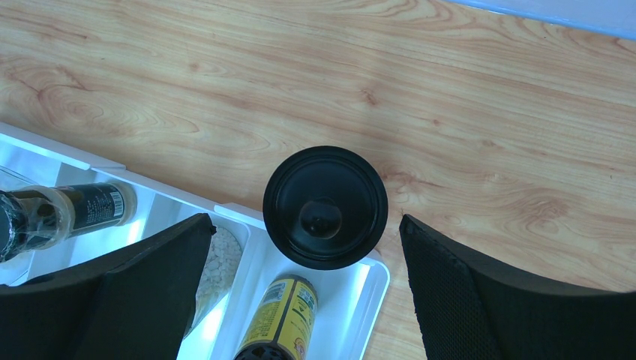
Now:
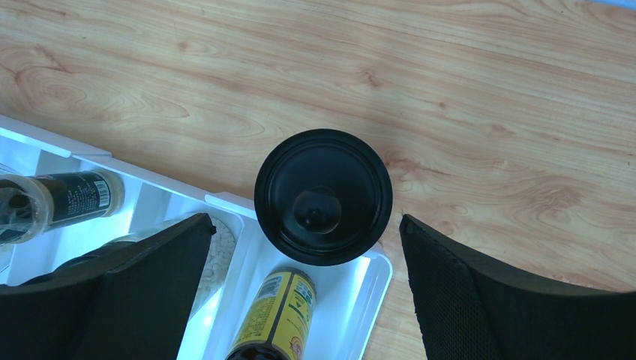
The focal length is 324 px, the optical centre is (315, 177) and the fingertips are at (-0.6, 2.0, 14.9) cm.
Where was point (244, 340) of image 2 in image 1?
[251, 340]
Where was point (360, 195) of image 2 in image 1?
[359, 205]
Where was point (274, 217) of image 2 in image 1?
[280, 225]
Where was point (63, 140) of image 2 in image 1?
[81, 154]
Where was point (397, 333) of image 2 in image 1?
[395, 339]
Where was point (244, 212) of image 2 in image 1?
[250, 221]
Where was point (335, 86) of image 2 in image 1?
[336, 104]
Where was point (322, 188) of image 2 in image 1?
[325, 199]
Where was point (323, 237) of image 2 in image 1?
[326, 243]
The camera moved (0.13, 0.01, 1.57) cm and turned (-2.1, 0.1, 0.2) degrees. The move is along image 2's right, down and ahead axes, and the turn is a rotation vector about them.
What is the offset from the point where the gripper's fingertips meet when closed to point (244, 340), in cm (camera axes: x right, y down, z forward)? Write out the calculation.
Same point in image 1: (251, 340)
Lens distortion: small
Corrected for the turn = (251, 340) rotated by (2.1, -0.1, -0.2) degrees = (252, 326)
Disparity in y = 326 − 340 = -14 px
Pixels from centre = 326 − 177 = 149 px
Depth = (focal length × move down − pixels from centre × move ahead) ÷ disparity = (324 × 0.01 − 149 × 1.57) ÷ (-14) = (3.24 − 233.93) ÷ (-14) = -230.69 ÷ (-14) = 16.5 cm
Right of the camera = (x − centre x) × depth ÷ focal length = (244 − 315) × 16.5 ÷ 324 = -3.6 cm
Down from the camera = (y − centre y) × depth ÷ focal length = (340 − 177) × 16.5 ÷ 324 = 8.3 cm
Offset = (right, down, depth) − fingertips = (-3.6, 8.3, 16.5) − (-0.6, 2.0, 14.9) = (-3.0, 6.3, 1.6) cm
Is that point where the fingertips would close? no
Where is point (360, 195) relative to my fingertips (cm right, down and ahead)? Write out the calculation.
Same point in image 1: (359, 205)
Lens distortion: small
Corrected for the turn = (359, 205) rotated by (2.1, -0.1, -0.2) degrees = (358, 193)
Disparity in x = 358 − 360 = -2 px, too small to triangulate
Depth ≈ 13.9 cm
Right of the camera = (x − centre x) × depth ÷ focal length = (360 − 315) × 13.9 ÷ 324 = 1.9 cm
Down from the camera = (y − centre y) × depth ÷ focal length = (195 − 177) × 13.9 ÷ 324 = 0.8 cm
Offset = (right, down, depth) − fingertips = (1.9, 0.8, 13.9) − (-0.6, 2.0, 14.9) = (2.5, -1.2, -1.0) cm
Is that point where the fingertips would close? maybe
